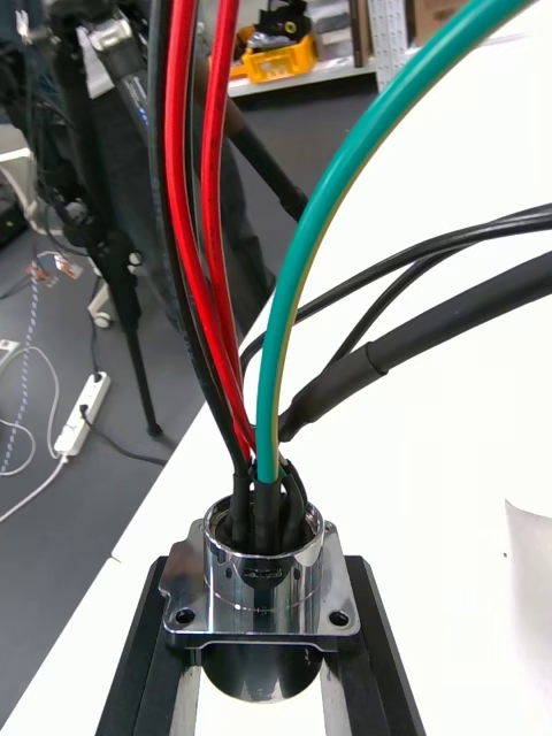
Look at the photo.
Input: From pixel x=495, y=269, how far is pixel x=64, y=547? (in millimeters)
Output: ~1205 mm
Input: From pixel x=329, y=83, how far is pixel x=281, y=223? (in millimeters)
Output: ~1267 mm
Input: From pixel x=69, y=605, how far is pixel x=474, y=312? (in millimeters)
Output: ~1255 mm
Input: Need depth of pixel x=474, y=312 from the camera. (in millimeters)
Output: ~66 mm
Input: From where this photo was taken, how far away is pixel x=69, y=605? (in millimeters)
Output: ~1058 mm
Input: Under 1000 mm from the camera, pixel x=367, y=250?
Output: yes
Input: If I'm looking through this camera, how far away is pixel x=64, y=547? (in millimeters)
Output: ~1170 mm
